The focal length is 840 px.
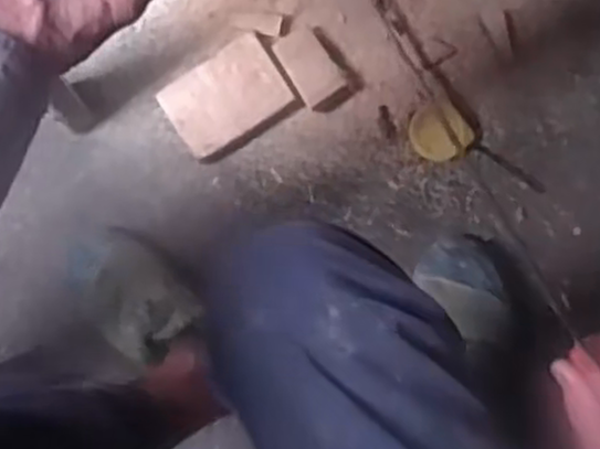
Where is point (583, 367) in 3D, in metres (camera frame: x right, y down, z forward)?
(0.157, 0.079, 0.464)

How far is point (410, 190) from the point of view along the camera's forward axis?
2.803ft

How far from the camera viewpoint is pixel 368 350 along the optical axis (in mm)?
405

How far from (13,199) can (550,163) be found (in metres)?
0.56

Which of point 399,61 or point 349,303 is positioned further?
point 399,61

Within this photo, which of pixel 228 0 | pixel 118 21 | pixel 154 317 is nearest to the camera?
pixel 118 21

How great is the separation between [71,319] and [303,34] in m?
0.39

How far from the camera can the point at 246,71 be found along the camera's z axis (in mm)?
855

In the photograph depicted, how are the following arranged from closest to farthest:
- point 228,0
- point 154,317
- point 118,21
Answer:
point 118,21 → point 154,317 → point 228,0

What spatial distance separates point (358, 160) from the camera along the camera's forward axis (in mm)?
860

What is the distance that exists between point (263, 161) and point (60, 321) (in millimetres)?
282

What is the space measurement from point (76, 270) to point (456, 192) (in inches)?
16.26

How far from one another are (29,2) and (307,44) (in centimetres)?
51.6

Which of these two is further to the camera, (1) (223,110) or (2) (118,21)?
(1) (223,110)

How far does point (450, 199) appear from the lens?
2.788 ft

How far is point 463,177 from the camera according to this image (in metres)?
0.85

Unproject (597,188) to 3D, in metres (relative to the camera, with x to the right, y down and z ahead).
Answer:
(0.294, -0.036, 0.830)

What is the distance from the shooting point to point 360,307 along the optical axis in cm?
40.9

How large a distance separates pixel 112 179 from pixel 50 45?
55.3cm

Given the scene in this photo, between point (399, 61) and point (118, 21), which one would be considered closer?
point (118, 21)

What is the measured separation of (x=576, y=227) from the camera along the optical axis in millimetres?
832

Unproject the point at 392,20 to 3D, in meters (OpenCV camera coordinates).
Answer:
(0.094, -0.207, 0.852)

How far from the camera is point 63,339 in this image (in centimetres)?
90.3
